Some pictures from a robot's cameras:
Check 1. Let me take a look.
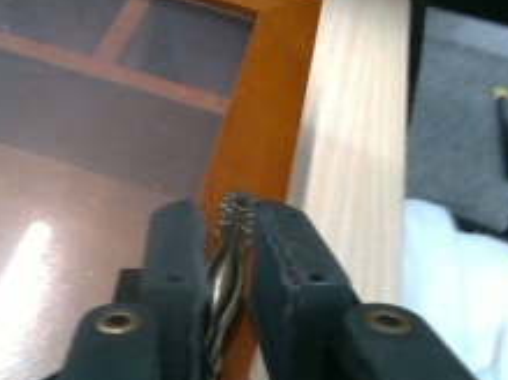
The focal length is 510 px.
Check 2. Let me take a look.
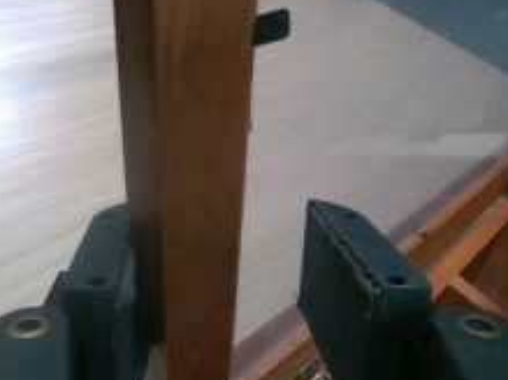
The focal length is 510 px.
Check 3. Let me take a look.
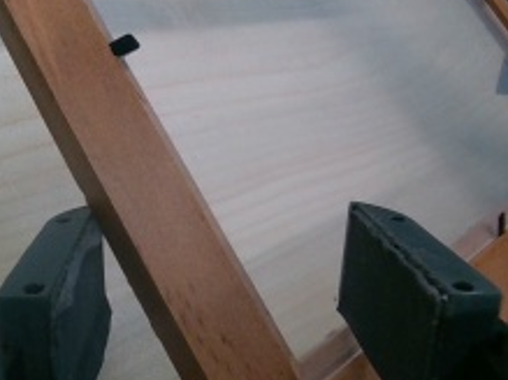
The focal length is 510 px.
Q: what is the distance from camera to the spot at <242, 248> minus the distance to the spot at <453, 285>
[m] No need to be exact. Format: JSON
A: {"estimate_m": 0.10}
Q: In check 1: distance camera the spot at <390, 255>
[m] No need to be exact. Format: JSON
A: {"estimate_m": 0.22}
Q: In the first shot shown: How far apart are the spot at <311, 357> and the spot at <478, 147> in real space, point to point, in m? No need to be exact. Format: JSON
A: {"estimate_m": 1.41}
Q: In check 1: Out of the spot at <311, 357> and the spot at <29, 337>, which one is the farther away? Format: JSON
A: {"estimate": "spot at <29, 337>"}
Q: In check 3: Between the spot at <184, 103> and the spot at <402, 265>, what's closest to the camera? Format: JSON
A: {"estimate": "spot at <402, 265>"}
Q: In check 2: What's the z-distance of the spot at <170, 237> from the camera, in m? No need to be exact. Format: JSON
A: {"estimate_m": 0.07}
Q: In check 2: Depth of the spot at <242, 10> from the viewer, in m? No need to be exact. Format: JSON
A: {"estimate_m": 0.07}
